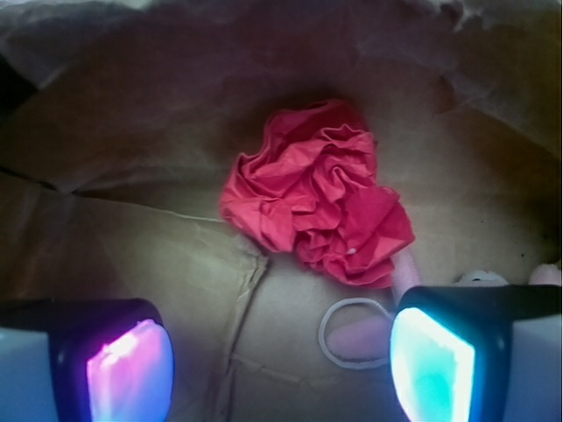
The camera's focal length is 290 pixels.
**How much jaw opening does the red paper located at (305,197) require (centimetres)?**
Close to 5.1 cm.

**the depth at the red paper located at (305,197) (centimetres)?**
Its depth is about 9.8 cm.

